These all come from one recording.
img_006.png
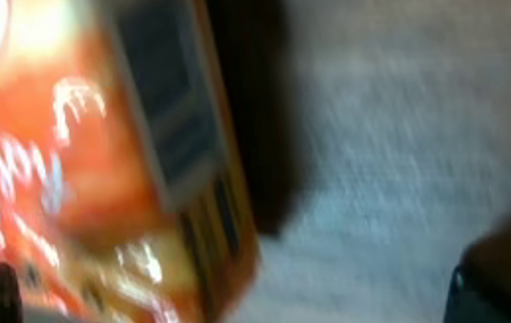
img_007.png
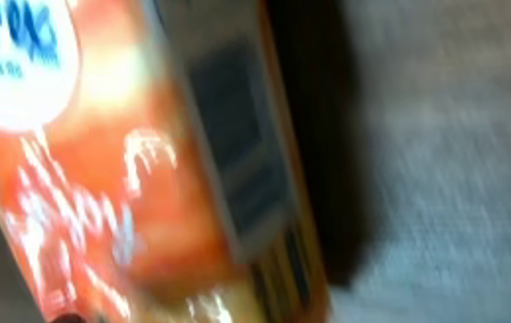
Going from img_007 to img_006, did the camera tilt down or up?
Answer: down
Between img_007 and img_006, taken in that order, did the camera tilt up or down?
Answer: down
